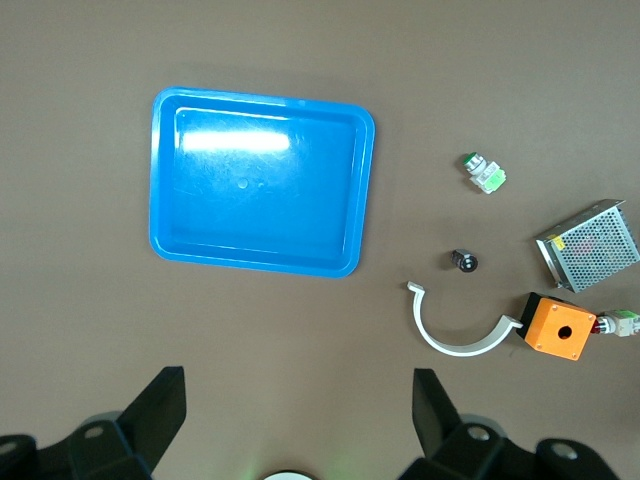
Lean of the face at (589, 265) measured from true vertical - 88 deg
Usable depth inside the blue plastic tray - 1.0 inches
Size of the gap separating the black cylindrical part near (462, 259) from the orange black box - 4.8 inches
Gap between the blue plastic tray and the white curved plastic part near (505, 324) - 3.5 inches
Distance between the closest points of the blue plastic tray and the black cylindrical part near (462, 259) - 5.7 inches
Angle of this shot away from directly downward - 10 deg
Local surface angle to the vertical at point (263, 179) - 90 deg
